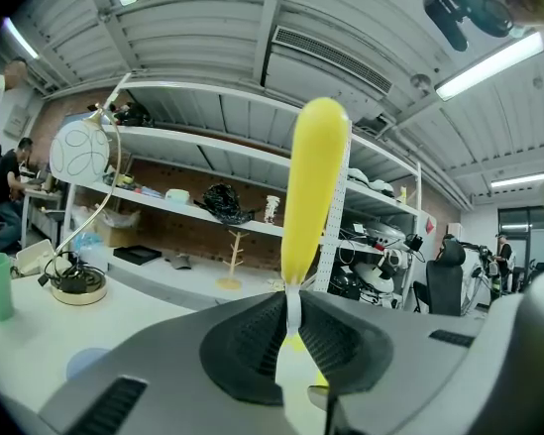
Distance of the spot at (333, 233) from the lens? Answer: The depth is 91.2 cm.
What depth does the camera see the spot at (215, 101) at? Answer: I'd estimate 96.7 cm.
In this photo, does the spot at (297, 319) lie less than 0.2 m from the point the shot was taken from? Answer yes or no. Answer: Yes.
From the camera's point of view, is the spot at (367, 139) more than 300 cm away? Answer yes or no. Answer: No.
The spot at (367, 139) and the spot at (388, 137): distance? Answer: It comes to 30.8 cm.
